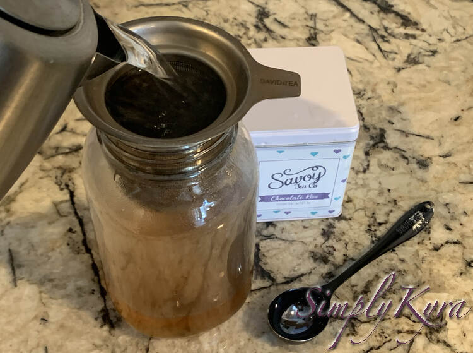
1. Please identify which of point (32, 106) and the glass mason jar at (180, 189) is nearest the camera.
Point (32, 106) is closer.
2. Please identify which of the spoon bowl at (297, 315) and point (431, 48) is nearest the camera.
The spoon bowl at (297, 315) is closer.
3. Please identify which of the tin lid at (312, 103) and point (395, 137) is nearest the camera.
The tin lid at (312, 103) is closer.
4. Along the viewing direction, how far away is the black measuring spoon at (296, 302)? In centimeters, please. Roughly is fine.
58 centimeters.
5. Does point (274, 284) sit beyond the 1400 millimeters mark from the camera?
no
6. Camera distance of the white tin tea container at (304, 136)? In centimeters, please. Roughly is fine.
Estimated at 57 centimeters.
